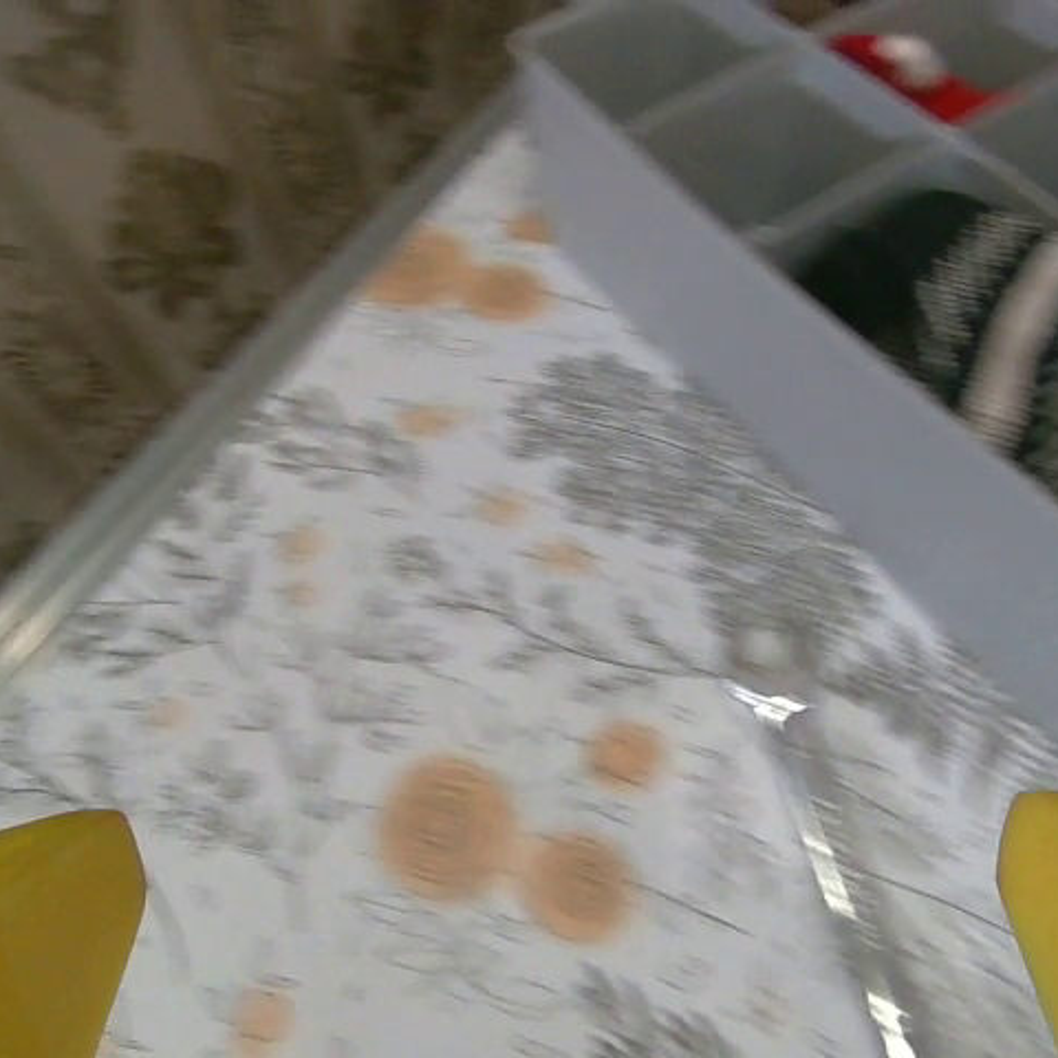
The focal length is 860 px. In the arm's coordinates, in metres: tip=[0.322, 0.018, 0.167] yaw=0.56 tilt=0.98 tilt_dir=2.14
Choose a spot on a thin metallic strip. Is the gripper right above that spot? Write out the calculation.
Thin metallic strip: at (829, 847)
Spot straight below the gripper: (570, 950)
Error right in the image ≈ 0.072 m
Error up in the image ≈ 0.024 m
Image right, in the arm's axes = (cos(yaw), sin(yaw)) = (cos(0.56), sin(0.56)) = (0.847, 0.531)
Image up, in the arm's axes = (-sin(yaw), cos(yaw)) = (-0.531, 0.847)
Move = error right · image right + error up · image up = 0.072 · (0.847, 0.531) + 0.024 · (-0.531, 0.847) = (0.048, 0.059) m
New position = tip + move = (0.322, 0.018) + (0.048, 0.059) = (0.370, 0.077) m
Distance to move = √(0.048² + 0.059²) = 0.076 m
Lined up (within 0.02 m)? 0.076 ≥ 0.02, so no
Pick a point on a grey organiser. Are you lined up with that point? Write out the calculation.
Grey organiser: at (829, 419)
Spot straight below the gripper: (570, 950)
Error right in the image ≈ 0.078 m
Error up in the image ≈ 0.134 m
Image right, in the arm's axes = (cos(yaw), sin(yaw)) = (cos(0.56), sin(0.56)) = (0.847, 0.531)
Image up, in the arm's axes = (-sin(yaw), cos(yaw)) = (-0.531, 0.847)
Move = error right · image right + error up · image up = 0.078 · (0.847, 0.531) + 0.134 · (-0.531, 0.847) = (-0.005, 0.155) m
New position = tip + move = (0.322, 0.018) + (-0.005, 0.155) = (0.317, 0.173) m
Distance to move = √((-0.005)² + 0.155²) = 0.155 m
Lined up (within 0.02 m)? 0.155 ≥ 0.02, so no
